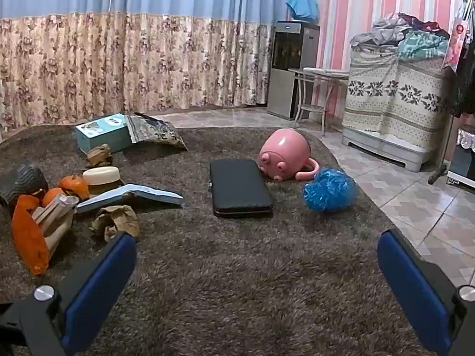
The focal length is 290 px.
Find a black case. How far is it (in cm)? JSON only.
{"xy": [236, 182], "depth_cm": 43.3}
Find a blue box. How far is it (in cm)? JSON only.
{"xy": [112, 131], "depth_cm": 50.3}
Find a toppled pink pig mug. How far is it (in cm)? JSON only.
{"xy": [284, 158], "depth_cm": 46.7}
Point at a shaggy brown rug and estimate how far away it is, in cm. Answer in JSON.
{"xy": [271, 326], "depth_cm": 21.6}
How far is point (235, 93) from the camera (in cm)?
311.6
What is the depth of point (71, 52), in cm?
197.4
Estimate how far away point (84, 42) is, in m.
2.01
